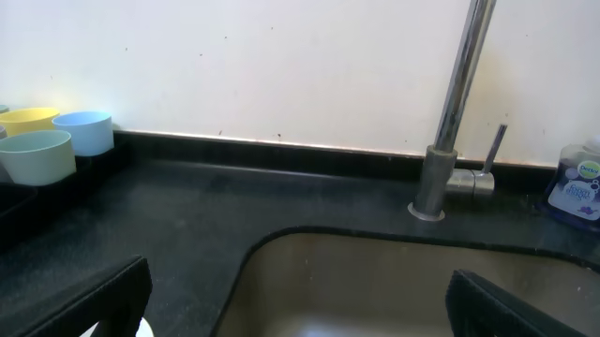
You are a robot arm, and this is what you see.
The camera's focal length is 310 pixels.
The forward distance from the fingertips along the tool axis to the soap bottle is 10.2 inches.
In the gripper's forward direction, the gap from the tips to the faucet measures 10.0 inches.
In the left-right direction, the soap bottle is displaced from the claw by 13.4 inches to the right.
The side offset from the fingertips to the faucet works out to 6.8 inches to the right.
